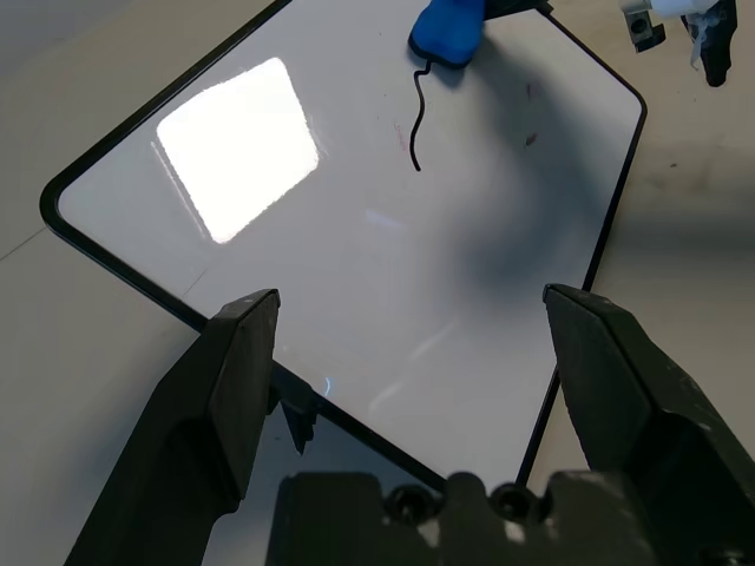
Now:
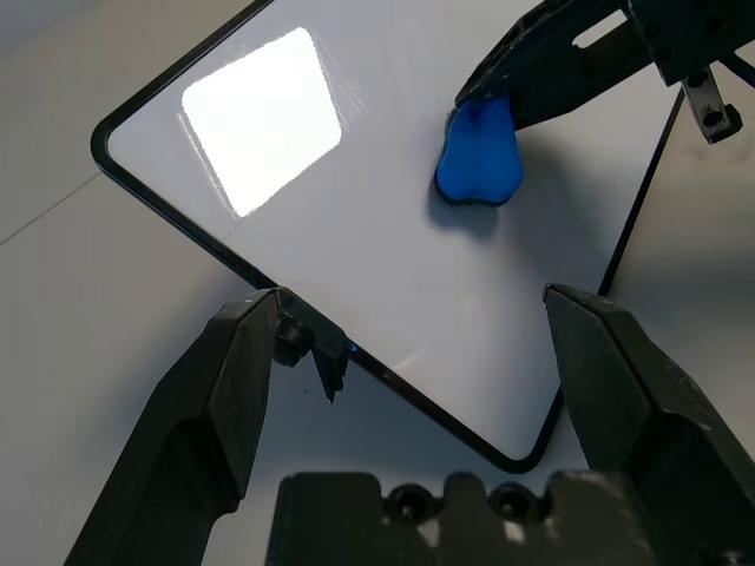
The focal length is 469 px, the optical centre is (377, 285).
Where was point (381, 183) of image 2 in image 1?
[353, 212]
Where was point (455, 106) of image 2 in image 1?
moved
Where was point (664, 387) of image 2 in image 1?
on the gripper
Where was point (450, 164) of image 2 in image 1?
moved
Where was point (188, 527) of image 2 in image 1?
on the gripper
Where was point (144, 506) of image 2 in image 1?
on the gripper
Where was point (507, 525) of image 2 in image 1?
on the gripper
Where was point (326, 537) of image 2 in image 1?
on the gripper
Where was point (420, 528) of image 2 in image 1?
on the gripper
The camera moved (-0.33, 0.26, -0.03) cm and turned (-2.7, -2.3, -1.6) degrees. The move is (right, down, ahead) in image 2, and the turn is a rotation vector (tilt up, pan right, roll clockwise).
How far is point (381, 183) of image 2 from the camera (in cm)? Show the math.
Same point in image 1: (353, 212)
Lens distortion: small
With the camera's turn undone = (353, 212) rotated by (2.7, 2.3, 1.6) degrees = (374, 189)
Parallax in x = 374 - 381 = -7 px, too small to triangulate
Estimated depth ≈ 20.6 cm
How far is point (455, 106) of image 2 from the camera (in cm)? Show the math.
Same point in image 1: it moved, so can't triangulate
Estimated depth ≈ 22.5 cm
